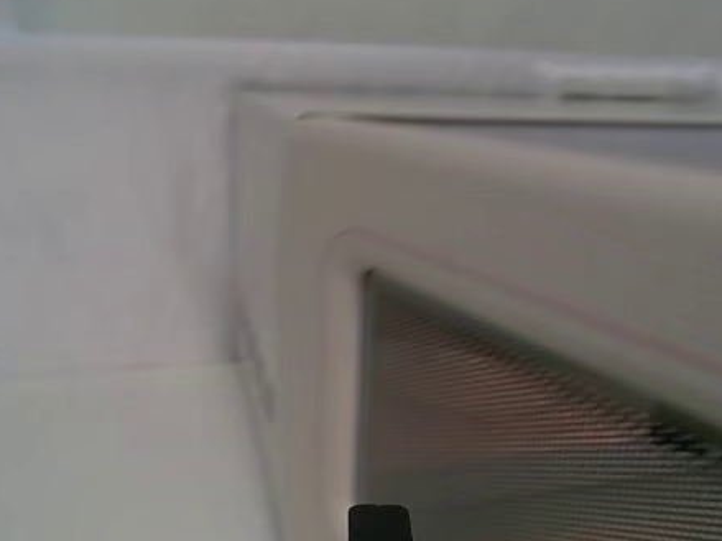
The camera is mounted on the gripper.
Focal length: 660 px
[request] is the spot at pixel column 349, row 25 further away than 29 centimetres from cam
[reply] yes
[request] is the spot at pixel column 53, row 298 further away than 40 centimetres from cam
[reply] yes
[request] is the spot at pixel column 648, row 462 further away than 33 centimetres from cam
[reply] no
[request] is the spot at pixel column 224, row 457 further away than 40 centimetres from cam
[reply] yes
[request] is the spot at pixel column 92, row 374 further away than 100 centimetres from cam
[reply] no
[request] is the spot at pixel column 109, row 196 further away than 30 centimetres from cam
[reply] yes
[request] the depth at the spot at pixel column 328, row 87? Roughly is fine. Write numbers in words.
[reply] fifty-seven centimetres
